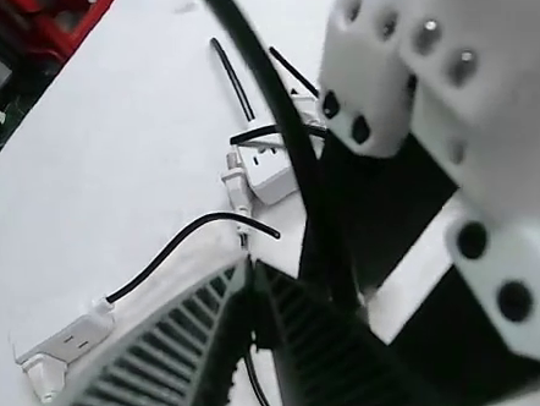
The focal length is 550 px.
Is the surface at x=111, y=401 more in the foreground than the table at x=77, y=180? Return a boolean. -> True
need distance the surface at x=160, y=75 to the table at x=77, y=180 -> 8.6 cm.
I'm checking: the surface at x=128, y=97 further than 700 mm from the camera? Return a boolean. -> False
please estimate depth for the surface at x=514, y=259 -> 7.1 cm.
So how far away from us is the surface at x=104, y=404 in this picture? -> 9.1 cm.
